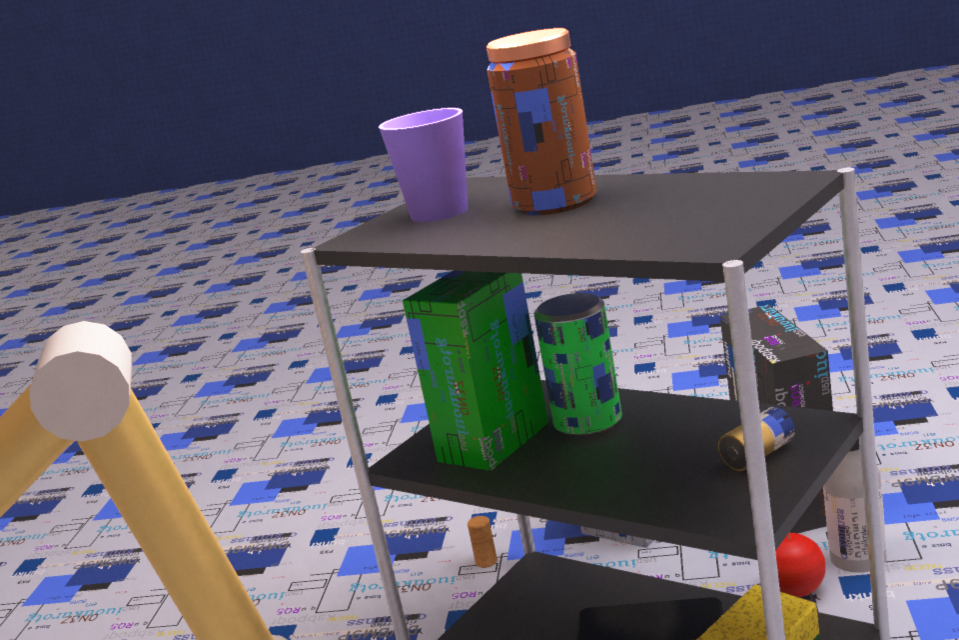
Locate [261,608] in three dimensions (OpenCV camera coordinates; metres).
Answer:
(-0.255, 0.337, 1.353)

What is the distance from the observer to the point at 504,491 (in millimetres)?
1012

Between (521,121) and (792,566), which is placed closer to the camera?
(521,121)

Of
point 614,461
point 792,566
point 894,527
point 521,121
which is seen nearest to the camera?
point 521,121

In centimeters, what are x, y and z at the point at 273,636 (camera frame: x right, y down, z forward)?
(-18.8, 28.8, 105.4)

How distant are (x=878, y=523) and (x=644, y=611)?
0.26m

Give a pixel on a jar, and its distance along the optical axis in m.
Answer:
[541,122], 0.955 m

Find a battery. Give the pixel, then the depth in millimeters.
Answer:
[772,435], 971 millimeters

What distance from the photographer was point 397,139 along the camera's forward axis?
1011 millimetres

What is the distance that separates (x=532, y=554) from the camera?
1.33 m

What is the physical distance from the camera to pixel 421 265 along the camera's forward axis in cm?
95.3

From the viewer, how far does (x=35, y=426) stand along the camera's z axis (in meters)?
0.89

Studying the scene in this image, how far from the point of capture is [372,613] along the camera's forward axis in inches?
51.19

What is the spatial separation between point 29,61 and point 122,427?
334.1 centimetres

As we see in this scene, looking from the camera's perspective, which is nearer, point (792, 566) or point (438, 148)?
point (438, 148)

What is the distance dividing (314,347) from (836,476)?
120.6 cm

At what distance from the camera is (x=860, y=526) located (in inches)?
46.64

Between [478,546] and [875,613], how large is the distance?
1.472 feet

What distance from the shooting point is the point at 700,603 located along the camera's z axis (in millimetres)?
1168
